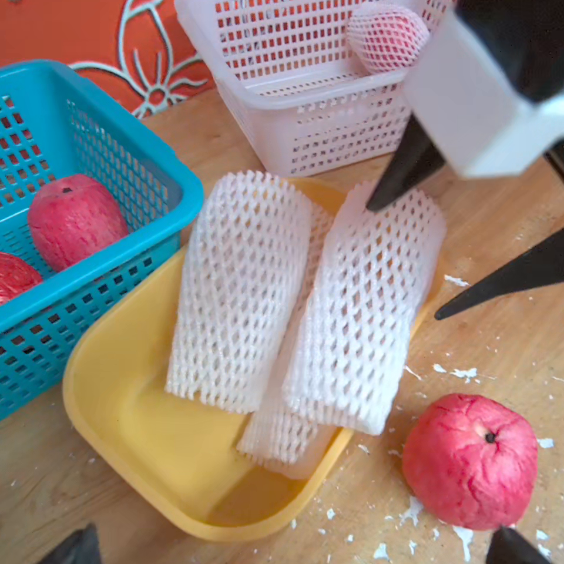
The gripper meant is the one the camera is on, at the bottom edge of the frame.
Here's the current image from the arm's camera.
Is the yellow tray @ [164, 439] on the gripper's line, within 5 centimeters?
(a) No (b) Yes
=> a
Give the along-axis distance from the fingertip plane to the yellow tray @ [164, 439].
(a) 47.6 centimeters (b) 87.2 centimeters (c) 14.2 centimeters (d) 26.0 centimeters
=> c
